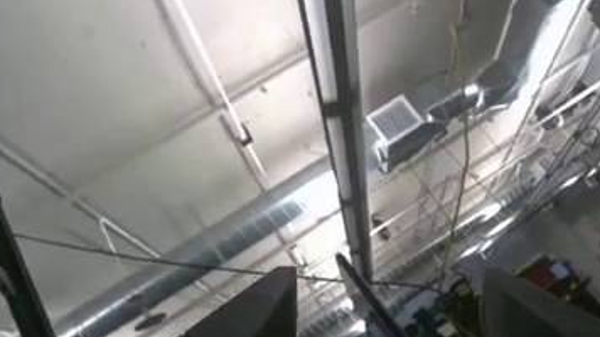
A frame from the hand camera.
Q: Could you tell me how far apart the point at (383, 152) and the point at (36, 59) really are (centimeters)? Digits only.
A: 237
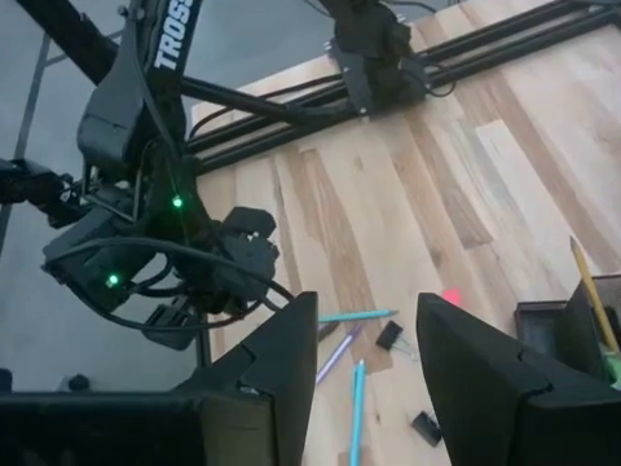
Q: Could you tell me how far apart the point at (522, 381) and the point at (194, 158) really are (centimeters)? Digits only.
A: 72
